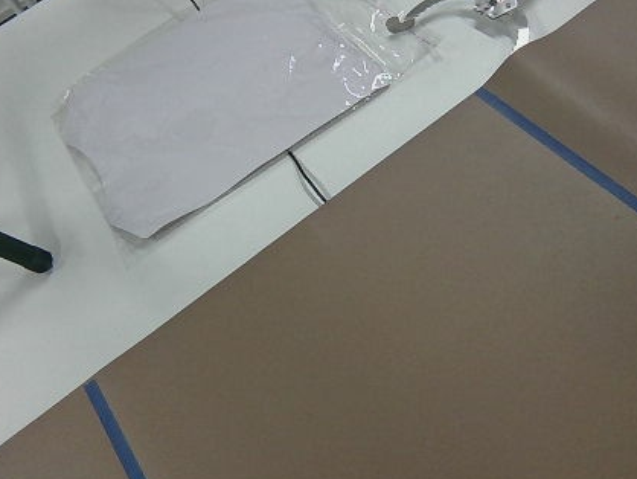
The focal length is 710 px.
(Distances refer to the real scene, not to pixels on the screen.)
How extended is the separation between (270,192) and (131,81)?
27.9 cm

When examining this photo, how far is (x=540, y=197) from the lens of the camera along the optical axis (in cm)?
54.1

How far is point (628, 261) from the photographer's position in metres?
0.494

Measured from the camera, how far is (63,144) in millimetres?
876

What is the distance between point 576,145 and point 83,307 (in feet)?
1.641

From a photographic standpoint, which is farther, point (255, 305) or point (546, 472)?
point (255, 305)

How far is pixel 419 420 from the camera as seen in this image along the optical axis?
478mm

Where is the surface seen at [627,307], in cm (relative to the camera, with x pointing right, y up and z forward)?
(21.2, -4.7, 47.7)

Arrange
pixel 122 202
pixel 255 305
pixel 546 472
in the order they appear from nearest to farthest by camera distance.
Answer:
pixel 546 472 < pixel 255 305 < pixel 122 202

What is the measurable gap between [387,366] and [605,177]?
223mm

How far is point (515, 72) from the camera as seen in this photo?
612 mm

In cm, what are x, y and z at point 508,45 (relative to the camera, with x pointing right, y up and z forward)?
(21.2, 21.7, 77.3)

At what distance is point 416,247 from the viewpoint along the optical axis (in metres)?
0.548

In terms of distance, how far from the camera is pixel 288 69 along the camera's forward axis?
2.747 ft

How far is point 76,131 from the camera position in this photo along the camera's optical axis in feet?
2.881

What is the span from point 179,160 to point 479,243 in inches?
15.73

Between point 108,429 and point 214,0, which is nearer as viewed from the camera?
point 108,429

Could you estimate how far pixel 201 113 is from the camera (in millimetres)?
834

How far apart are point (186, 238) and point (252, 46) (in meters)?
0.275

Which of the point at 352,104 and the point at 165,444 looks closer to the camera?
the point at 165,444

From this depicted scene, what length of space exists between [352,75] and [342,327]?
0.376m

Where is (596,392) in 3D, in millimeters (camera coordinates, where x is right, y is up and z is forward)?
(181, -100, 454)

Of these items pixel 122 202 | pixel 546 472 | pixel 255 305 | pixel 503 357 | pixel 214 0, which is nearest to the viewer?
pixel 546 472
